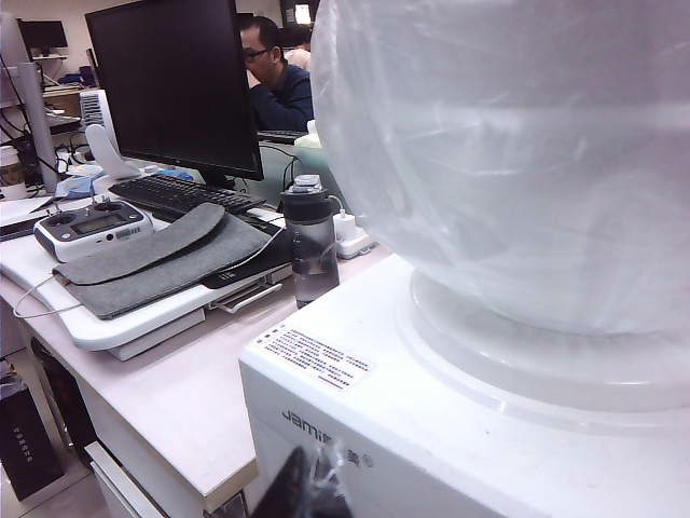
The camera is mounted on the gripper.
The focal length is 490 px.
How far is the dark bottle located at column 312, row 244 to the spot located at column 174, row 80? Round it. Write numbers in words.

Twenty-one inches

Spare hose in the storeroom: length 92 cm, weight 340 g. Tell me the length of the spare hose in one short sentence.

The spare hose is 92 cm long.

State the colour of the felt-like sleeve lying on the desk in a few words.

Grey

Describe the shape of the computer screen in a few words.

Flat and rectangular

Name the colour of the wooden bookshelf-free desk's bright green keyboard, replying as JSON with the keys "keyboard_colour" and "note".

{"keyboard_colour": "black", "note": "The keyboard is not green."}

